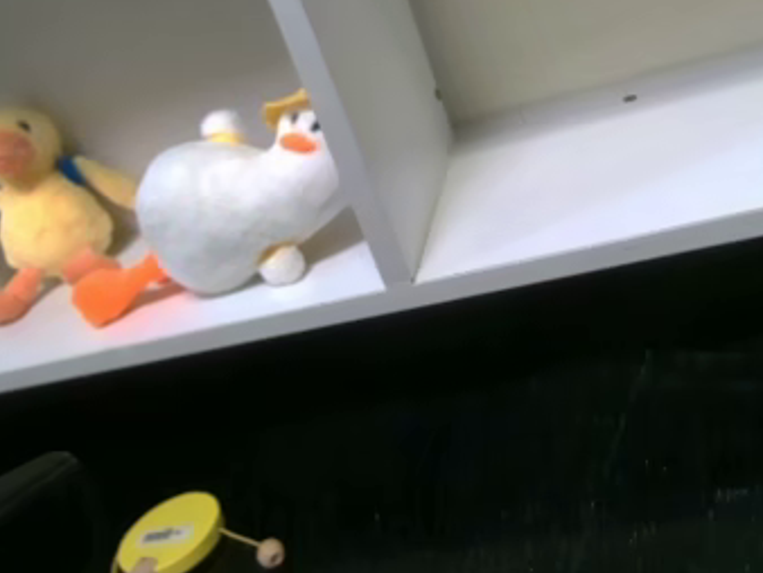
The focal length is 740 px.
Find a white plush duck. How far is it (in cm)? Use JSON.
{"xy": [233, 199], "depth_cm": 34.2}
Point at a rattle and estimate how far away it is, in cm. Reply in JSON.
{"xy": [179, 531], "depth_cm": 35.0}
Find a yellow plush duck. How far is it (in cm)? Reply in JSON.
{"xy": [48, 215], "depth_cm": 44.6}
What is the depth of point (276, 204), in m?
0.343
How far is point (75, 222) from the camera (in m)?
0.453
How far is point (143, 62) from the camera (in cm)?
45.8
